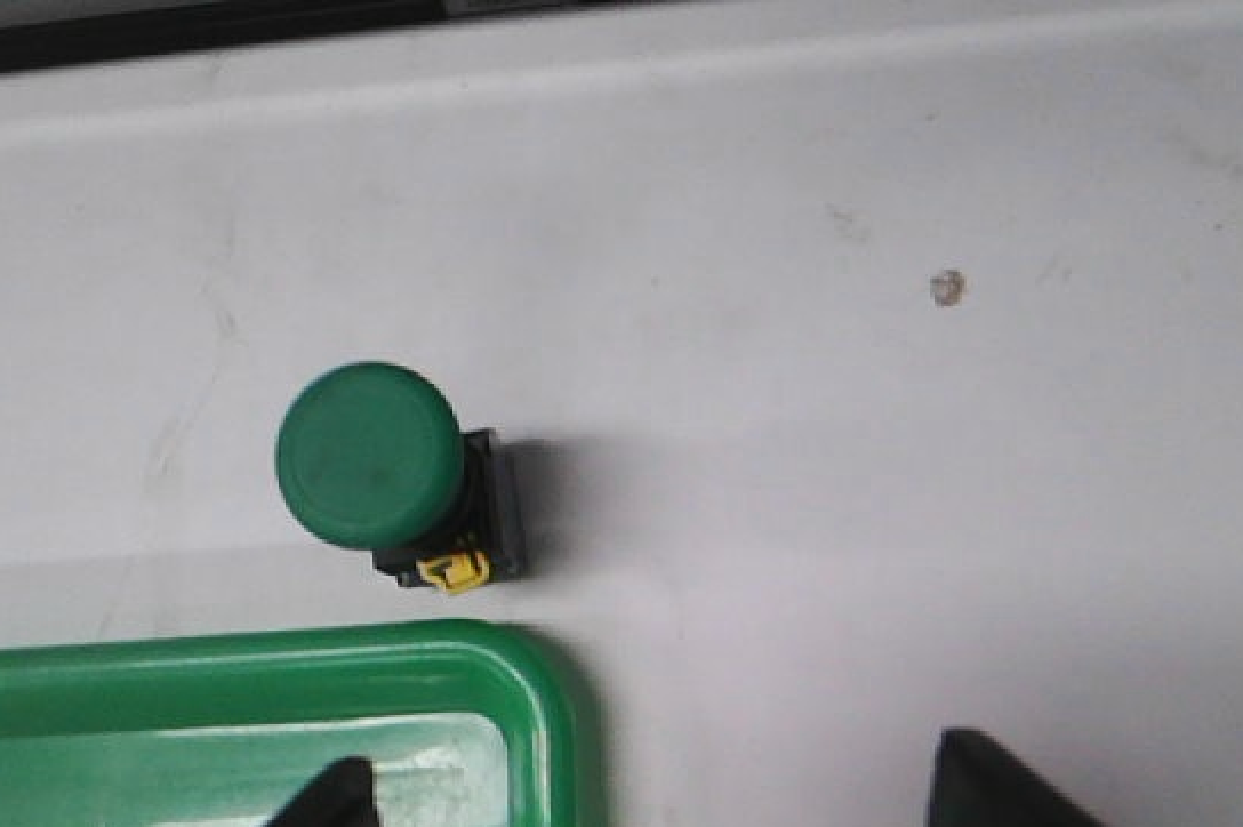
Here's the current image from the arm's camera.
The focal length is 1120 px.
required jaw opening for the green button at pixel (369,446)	1.5 inches
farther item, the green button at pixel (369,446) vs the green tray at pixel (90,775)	the green tray
